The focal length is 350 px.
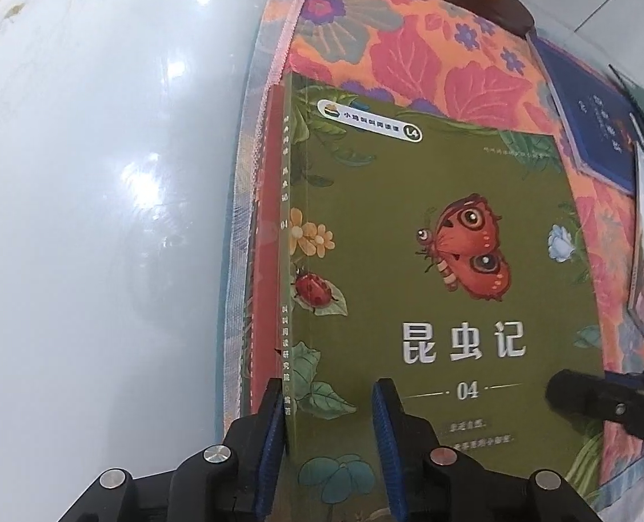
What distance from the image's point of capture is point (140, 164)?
0.158m

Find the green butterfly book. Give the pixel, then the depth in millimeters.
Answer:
[435, 283], 143 millimeters

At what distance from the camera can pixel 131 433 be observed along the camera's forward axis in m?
0.122

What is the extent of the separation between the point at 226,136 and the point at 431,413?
6.40 inches

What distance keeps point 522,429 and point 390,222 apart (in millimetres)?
112

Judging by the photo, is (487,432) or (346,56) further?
(346,56)

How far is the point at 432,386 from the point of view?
0.129m

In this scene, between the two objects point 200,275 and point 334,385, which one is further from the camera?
point 200,275

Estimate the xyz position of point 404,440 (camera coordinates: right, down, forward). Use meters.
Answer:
(0.021, 0.045, 0.079)

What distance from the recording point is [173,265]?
0.147 metres

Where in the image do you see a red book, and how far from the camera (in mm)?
(270, 238), 138 mm

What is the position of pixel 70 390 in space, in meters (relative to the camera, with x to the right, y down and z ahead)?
(-0.115, 0.055, 0.121)

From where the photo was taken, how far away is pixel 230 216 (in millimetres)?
159

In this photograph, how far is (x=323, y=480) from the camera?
0.105 metres

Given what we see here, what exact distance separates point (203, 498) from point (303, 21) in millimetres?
247

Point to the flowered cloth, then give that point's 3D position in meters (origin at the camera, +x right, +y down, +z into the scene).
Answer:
(424, 49), at (0.070, -0.151, 0.209)

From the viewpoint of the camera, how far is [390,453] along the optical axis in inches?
3.02

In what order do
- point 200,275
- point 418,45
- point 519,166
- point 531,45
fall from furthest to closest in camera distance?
1. point 531,45
2. point 418,45
3. point 519,166
4. point 200,275

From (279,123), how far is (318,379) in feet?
0.377

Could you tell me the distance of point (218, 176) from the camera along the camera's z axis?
0.163 m
